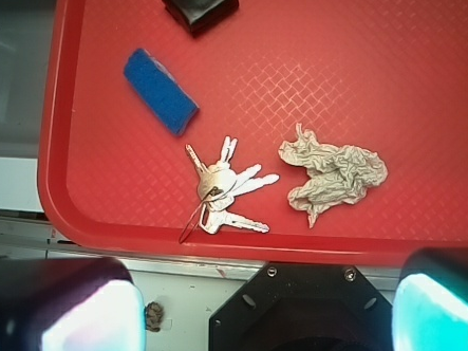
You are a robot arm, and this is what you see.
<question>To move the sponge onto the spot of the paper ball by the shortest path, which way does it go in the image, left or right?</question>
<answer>right</answer>
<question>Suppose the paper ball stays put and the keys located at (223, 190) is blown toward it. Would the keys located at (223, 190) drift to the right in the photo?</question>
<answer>yes</answer>
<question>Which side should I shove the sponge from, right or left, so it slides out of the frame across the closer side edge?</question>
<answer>right</answer>
